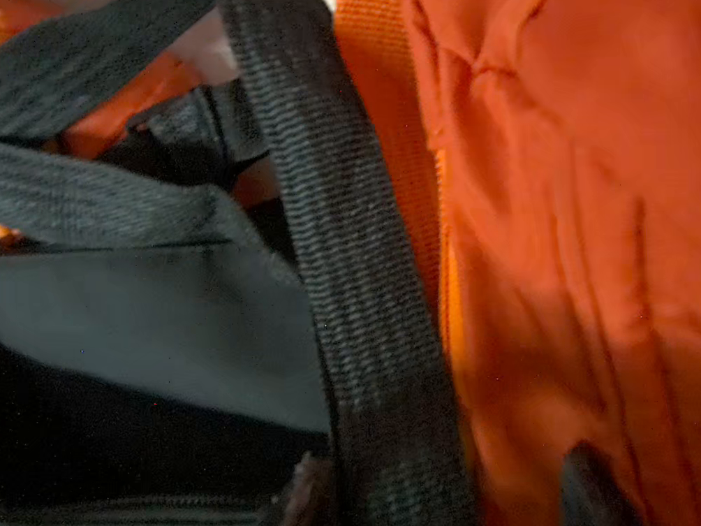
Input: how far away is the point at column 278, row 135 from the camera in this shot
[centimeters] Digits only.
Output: 9.8
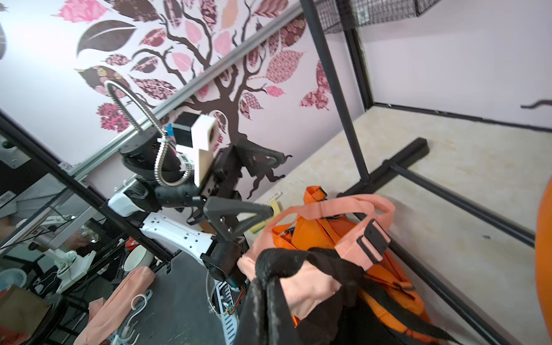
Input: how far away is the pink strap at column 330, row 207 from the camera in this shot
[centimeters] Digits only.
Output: 53.8
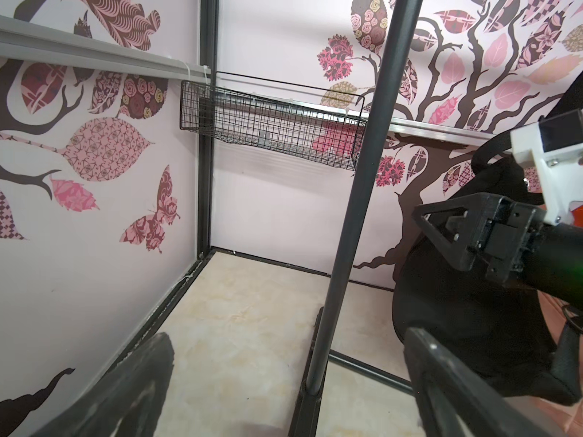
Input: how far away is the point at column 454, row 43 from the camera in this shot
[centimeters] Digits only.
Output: 51.7
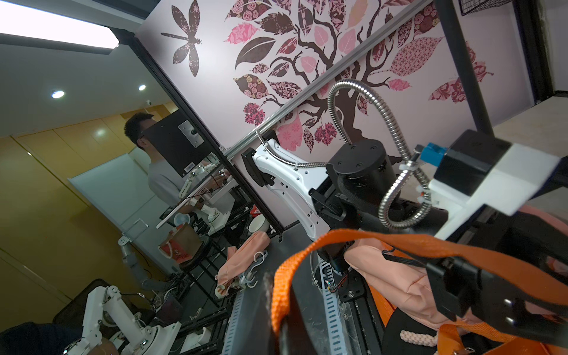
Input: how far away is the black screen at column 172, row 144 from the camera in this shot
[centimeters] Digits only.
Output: 84.3
